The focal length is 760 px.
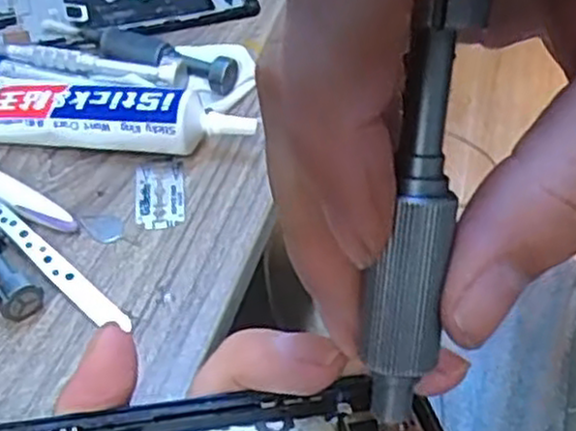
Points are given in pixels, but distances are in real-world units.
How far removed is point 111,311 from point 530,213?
0.655 feet

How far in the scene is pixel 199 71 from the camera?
1.245 ft

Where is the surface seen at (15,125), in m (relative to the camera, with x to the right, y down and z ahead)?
(-0.126, -0.042, 0.346)

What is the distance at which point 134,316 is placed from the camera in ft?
0.97

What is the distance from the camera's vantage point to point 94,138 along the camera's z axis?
343mm

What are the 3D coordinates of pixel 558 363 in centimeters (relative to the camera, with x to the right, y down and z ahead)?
(15.6, 8.6, 44.3)

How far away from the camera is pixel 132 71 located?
0.37 metres

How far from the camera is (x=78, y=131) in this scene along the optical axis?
342 millimetres

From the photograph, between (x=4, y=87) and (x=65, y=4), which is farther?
(x=65, y=4)

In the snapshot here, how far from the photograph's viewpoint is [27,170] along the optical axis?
348mm

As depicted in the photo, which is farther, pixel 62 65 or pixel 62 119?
pixel 62 65

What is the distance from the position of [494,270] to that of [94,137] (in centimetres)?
24.4

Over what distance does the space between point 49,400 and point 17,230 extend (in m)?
0.08

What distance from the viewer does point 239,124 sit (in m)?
0.34

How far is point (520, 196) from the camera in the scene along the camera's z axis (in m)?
0.14

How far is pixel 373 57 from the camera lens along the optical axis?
117mm

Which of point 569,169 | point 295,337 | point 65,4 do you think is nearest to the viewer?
point 569,169

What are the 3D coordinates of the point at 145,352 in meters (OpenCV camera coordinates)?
(-0.054, 0.052, 0.286)

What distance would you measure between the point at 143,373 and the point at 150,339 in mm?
14

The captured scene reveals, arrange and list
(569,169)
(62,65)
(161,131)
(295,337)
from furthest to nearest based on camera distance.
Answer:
(62,65)
(161,131)
(295,337)
(569,169)

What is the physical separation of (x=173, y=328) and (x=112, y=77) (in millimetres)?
148

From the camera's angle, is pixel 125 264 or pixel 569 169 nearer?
pixel 569 169

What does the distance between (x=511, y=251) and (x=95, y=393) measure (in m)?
0.10
